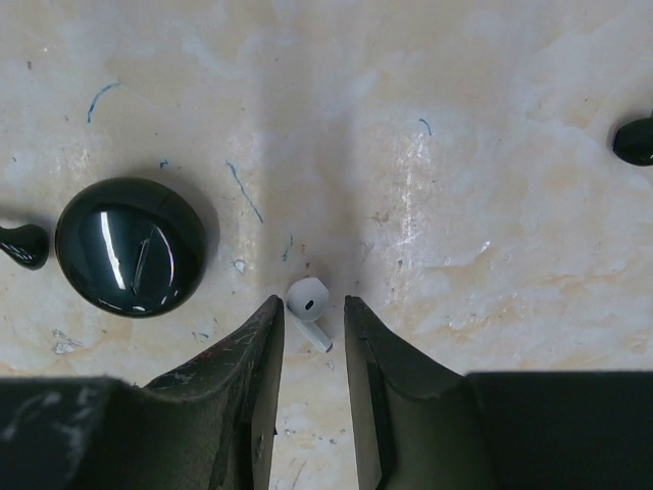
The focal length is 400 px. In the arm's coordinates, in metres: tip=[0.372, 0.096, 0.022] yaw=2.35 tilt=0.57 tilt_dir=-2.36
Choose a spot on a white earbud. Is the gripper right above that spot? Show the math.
White earbud: pixel (307, 296)
Spot straight below the gripper: (316, 302)
Offset right in the picture ≈ -0.004 m
Offset up in the picture ≈ 0.002 m
Picture right, in the arm's axes = (cos(yaw), sin(yaw)) = (cos(2.35), sin(2.35)) = (-0.703, 0.711)
Picture up, in the arm's axes = (-sin(yaw), cos(yaw)) = (-0.711, -0.703)
Move = offset right * picture right + offset up * picture up = -0.004 * (-0.703, 0.711) + 0.002 * (-0.711, -0.703) = (0.001, -0.004) m
New position = tip + move = (0.372, 0.096) + (0.001, -0.004) = (0.373, 0.092) m
Distance to move = sqrt(0.001^2 + (-0.004)^2) = 0.004 m
Lined up (within 0.02 m)? 0.004 < 0.02, so yes
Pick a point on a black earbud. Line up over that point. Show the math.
Black earbud: pixel (26, 244)
Spot straight below the gripper: (316, 302)
Offset right in the picture ≈ -0.101 m
Offset up in the picture ≈ 0.023 m
Picture right, in the arm's axes = (cos(yaw), sin(yaw)) = (cos(2.35), sin(2.35)) = (-0.703, 0.711)
Picture up, in the arm's axes = (-sin(yaw), cos(yaw)) = (-0.711, -0.703)
Move = offset right * picture right + offset up * picture up = -0.101 * (-0.703, 0.711) + 0.023 * (-0.711, -0.703) = (0.055, -0.088) m
New position = tip + move = (0.372, 0.096) + (0.055, -0.088) = (0.427, 0.008) m
Distance to move = sqrt(0.055^2 + (-0.088)^2) = 0.104 m
Lined up before moving (within 0.02 m)? 0.104 >= 0.02, so no
